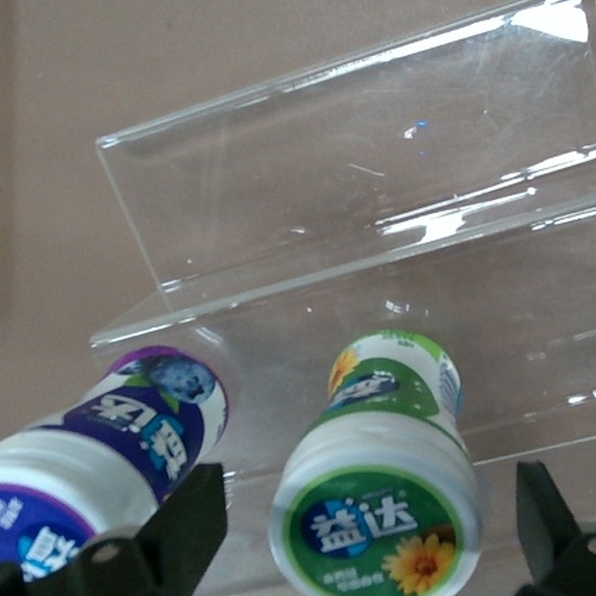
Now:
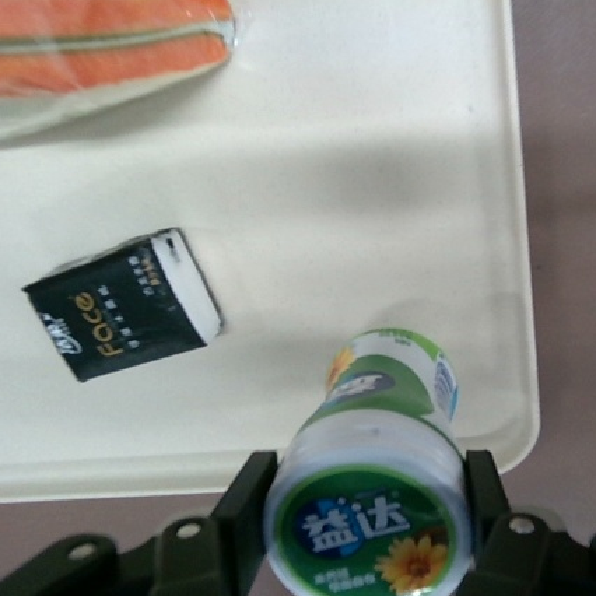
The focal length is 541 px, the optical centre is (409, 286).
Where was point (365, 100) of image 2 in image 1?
out of view
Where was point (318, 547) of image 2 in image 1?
moved
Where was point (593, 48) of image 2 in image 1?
[50, 24]
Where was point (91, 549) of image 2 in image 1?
on the gripper
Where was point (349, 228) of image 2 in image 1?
out of view
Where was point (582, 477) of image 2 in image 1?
[23, 393]
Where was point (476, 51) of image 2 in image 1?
out of view
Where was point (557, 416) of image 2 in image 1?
[5, 328]
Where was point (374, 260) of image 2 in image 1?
out of view
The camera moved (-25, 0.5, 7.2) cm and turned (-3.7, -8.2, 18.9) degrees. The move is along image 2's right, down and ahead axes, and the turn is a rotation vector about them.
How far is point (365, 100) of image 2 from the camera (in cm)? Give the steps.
Same point in image 1: out of view, so can't triangulate
Depth by eye ≈ 22.7 cm
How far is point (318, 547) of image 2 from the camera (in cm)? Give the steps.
Same point in image 1: it moved, so can't triangulate
Depth by eye ≈ 13.2 cm
